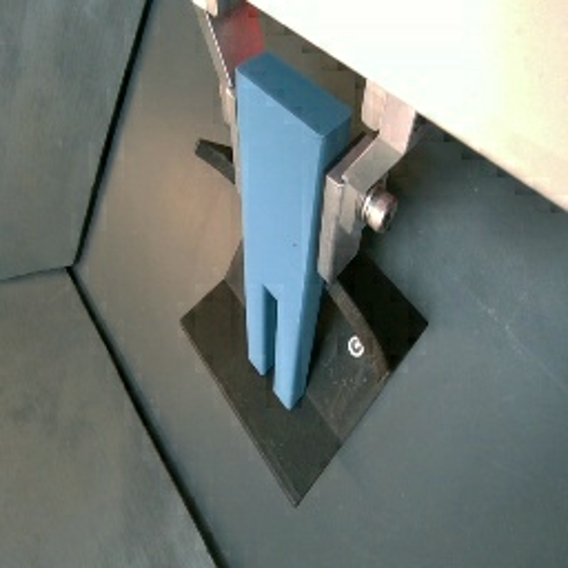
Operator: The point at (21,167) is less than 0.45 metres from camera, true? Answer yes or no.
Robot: yes
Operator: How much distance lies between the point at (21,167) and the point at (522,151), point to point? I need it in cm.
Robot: about 40.2 centimetres
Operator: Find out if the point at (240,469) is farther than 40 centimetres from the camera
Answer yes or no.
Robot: no
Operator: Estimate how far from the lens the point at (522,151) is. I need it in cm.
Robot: about 6.3 centimetres
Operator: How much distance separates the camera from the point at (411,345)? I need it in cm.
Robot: about 15.9 centimetres
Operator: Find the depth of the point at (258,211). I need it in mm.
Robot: about 146 millimetres
